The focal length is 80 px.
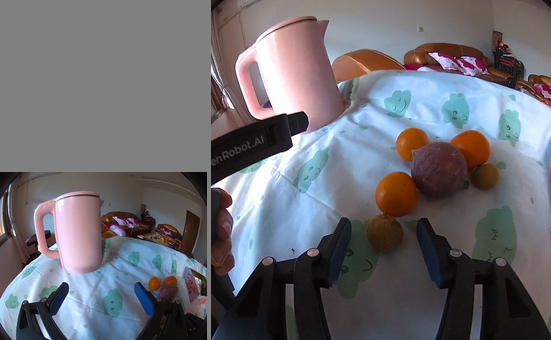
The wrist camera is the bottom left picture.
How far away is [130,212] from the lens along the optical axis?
2730mm

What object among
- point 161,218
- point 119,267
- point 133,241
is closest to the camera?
point 119,267

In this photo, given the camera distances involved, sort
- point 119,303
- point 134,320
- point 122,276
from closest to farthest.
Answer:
point 134,320
point 119,303
point 122,276

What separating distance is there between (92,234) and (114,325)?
0.207 m

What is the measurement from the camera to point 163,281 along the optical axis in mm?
175

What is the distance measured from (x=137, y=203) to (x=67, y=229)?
4.395 meters

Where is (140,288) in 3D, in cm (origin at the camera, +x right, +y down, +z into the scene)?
(5.0, 3.7, 8.8)

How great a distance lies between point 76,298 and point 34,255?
2.042 metres

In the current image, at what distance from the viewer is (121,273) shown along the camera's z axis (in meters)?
0.217

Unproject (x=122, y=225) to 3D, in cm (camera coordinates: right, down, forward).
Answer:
(61.2, -99.0, 203.4)

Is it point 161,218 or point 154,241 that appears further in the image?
point 161,218

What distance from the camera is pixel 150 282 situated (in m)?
0.169

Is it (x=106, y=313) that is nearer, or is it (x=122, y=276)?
(x=106, y=313)

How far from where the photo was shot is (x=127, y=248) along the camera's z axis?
268 millimetres

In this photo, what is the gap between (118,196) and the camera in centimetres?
221.6

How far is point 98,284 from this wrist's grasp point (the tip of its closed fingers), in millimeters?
68

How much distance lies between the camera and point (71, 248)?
0.183 m

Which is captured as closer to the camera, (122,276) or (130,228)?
(122,276)

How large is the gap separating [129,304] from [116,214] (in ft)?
9.156

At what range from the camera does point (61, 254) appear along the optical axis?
203mm

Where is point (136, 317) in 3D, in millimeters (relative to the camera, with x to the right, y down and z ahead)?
(72, 117, 120)

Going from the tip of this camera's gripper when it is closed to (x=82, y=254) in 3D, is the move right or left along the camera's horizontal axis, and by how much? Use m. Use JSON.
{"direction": "left", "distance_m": 0.047}

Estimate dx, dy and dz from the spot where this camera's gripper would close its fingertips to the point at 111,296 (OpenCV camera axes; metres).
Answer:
(0.023, 0.047, 0.032)

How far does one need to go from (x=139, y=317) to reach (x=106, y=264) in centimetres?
18.3

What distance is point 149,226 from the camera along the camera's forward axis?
2.776 m

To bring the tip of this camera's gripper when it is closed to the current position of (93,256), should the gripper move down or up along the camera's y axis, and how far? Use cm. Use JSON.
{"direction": "up", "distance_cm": 4.6}

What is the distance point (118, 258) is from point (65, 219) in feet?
0.667
